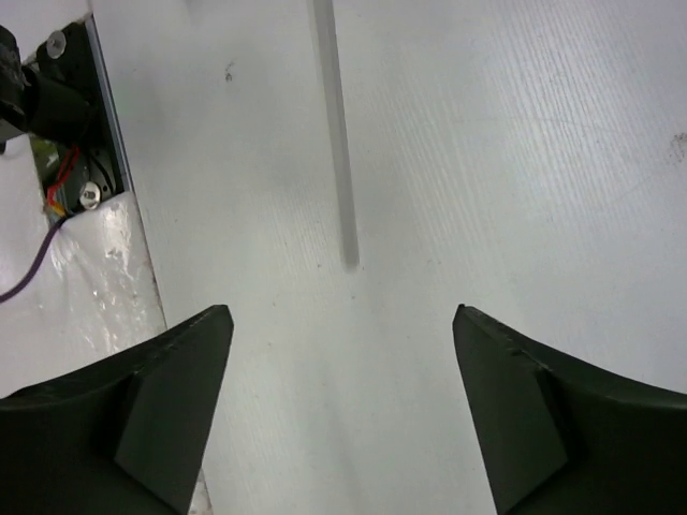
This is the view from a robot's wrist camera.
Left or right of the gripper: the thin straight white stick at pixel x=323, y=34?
left
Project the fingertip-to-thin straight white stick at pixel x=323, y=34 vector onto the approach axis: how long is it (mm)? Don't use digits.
two hundred ninety-two millimetres
